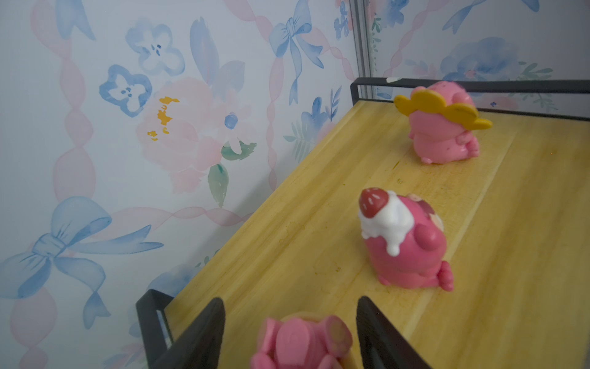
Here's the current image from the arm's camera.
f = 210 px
Can you estimate how far the spot at pixel [293, 48] is from the pink toy @ [300, 342] (mm)? Format: JSON
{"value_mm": 537}

How far away from the viewer does the pink toy @ [300, 342] sit (mm)? Format: JSON
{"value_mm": 91}

What is the Euclidean distance between the spot at pixel [470, 140] and the spot at pixel [386, 31] (mm)? Format: JSON
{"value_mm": 600}

Please tell me the depth of the spot at pixel [127, 233] as seen from the camera. Answer in mm. Format: JSON
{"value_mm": 344}

please estimate depth for the spot at pixel [245, 188]
Answer in mm. Format: JSON
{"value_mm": 491}

